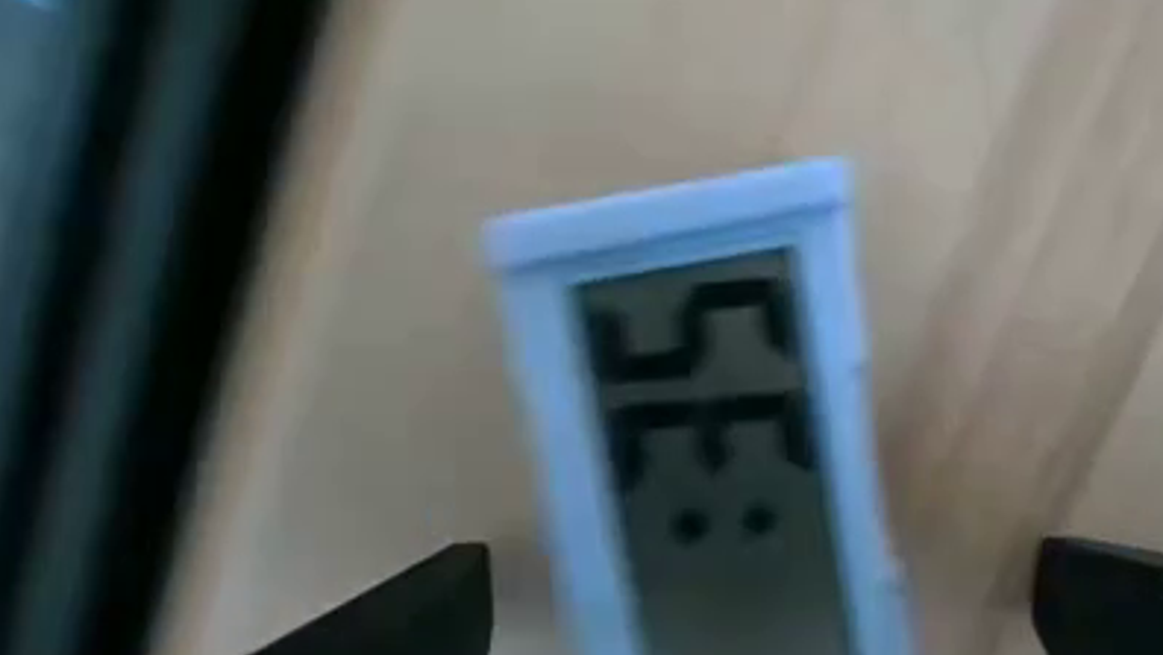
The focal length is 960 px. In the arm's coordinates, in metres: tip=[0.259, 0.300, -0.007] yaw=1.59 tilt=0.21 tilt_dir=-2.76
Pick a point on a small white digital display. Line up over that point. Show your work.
Small white digital display: pixel (721, 474)
Where the gripper would land: (777, 583)
Offset right in the picture ≈ -0.007 m
Offset up in the picture ≈ 0.016 m
Picture right, in the arm's axes = (cos(yaw), sin(yaw)) = (cos(1.59), sin(1.59)) = (-0.019, 1.000)
Picture up, in the arm's axes = (-sin(yaw), cos(yaw)) = (-1.000, -0.019)
Move = offset right × picture right + offset up × picture up = -0.007 × (-0.019, 1.000) + 0.016 × (-1.000, -0.019) = (-0.016, -0.007) m
New position = tip + move = (0.259, 0.300) + (-0.016, -0.007) = (0.243, 0.293) m
Length of the move = √((-0.016)² + (-0.007)²) = 0.017 m
Lined up before the move (within 0.02 m)? 0.017 < 0.02, so yes
